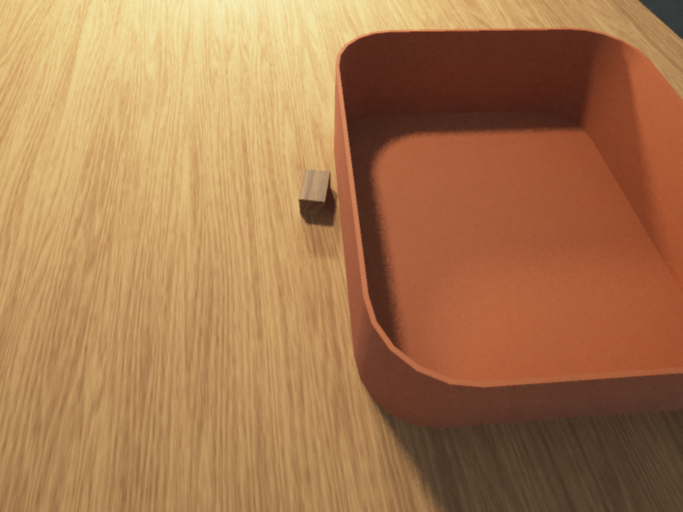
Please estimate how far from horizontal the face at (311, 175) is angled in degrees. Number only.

0

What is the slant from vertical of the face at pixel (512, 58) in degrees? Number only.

0

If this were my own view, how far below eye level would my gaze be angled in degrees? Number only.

56

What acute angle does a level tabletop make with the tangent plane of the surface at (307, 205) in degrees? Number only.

89

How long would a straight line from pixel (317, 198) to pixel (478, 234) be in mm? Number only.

169

